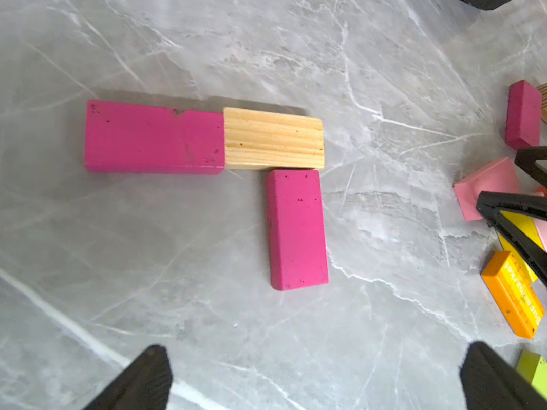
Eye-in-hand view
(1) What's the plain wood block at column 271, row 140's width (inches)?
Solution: 1.1
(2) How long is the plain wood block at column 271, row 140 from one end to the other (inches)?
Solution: 2.3
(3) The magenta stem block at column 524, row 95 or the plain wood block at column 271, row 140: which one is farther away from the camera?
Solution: magenta stem block
